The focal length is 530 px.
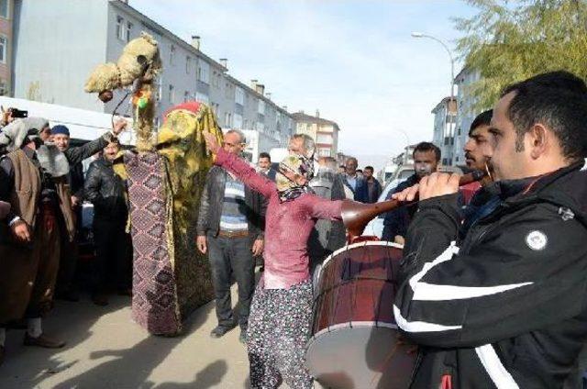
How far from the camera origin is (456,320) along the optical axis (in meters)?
1.32

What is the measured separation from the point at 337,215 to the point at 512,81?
26.0 ft

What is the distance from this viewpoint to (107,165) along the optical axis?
6.44 meters

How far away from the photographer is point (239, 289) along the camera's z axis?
17.8 feet

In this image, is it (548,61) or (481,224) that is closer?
(481,224)

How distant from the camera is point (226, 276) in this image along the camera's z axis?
5.43 m

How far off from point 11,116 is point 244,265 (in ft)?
8.26

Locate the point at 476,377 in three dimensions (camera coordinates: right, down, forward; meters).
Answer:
(0.46, 0.46, 1.34)

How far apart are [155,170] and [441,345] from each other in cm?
421

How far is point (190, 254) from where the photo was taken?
5.88m

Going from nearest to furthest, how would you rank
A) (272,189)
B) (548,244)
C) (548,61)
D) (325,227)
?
(548,244) → (272,189) → (325,227) → (548,61)

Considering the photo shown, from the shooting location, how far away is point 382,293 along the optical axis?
7.62ft

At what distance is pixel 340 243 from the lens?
21.5 feet

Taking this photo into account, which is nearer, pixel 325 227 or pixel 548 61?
pixel 325 227

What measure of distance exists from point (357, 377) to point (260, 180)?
1802mm

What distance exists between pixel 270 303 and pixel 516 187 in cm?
229

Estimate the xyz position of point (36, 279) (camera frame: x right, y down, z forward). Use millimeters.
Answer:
(-2352, 776, 4832)

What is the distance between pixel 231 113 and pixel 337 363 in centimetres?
5345

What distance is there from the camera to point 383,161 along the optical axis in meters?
76.6

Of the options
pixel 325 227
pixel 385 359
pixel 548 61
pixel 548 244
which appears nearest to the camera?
pixel 548 244

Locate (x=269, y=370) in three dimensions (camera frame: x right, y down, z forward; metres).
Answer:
(-0.16, 1.12, 3.38)

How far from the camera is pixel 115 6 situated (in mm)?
32281
